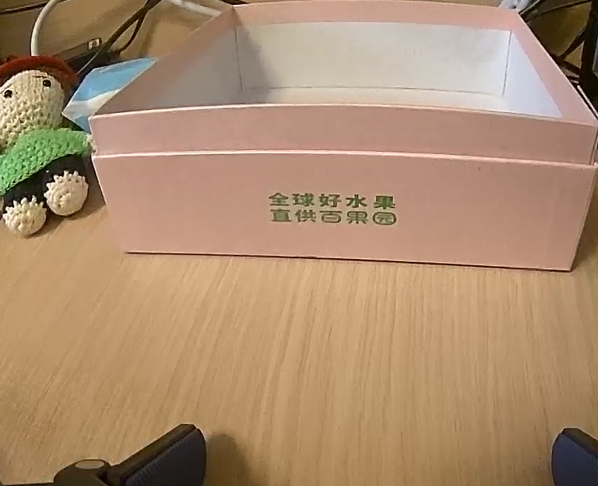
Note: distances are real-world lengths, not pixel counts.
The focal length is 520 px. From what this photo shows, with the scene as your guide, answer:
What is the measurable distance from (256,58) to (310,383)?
26.8cm

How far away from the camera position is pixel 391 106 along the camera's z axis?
7.03 inches

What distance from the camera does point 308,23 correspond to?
355mm

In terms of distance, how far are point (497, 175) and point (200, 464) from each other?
5.36 inches

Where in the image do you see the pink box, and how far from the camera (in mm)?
[350,199], 204 mm

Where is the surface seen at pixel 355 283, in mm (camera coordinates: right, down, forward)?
(22, 16, 214)

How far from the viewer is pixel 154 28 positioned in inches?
17.89

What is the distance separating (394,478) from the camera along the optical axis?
0.478 feet

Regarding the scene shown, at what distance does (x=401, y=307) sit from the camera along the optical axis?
0.661 ft

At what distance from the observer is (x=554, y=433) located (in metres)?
0.15

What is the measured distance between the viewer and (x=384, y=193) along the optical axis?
0.651ft

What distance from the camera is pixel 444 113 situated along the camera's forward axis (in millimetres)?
174

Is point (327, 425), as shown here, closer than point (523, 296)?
Yes

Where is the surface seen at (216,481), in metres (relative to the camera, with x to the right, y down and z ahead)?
(-0.027, 0.071, 0.151)

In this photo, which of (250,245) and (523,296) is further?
(250,245)

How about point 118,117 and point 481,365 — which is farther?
point 118,117

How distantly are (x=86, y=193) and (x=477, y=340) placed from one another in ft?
0.71

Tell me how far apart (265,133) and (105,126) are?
0.07m

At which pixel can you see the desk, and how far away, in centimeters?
(342, 341), 19.1 centimeters
